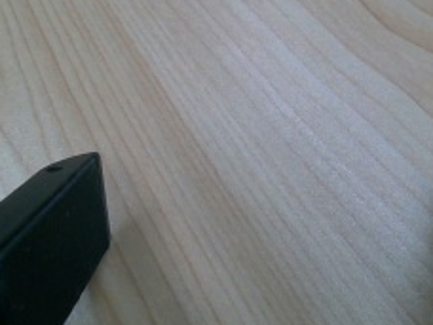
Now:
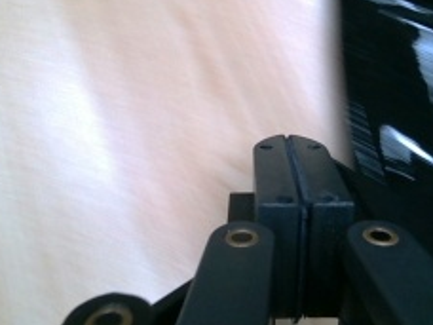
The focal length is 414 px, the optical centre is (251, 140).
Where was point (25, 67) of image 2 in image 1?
out of view
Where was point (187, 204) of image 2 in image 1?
out of view
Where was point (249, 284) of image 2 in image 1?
on the gripper
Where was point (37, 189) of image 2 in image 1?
out of view
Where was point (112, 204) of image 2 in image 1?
out of view
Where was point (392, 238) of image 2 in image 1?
on the gripper
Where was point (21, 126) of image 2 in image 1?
out of view
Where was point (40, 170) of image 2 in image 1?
out of view
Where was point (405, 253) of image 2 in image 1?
on the gripper
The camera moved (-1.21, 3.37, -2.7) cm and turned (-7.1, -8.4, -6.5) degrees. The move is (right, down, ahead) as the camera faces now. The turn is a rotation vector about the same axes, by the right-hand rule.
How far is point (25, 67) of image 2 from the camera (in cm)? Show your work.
Match in image 1: out of view, so can't triangulate
Depth by eye ≈ 13.6 cm
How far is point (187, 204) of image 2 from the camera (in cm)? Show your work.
Match in image 1: out of view, so can't triangulate
Depth by eye ≈ 11.4 cm
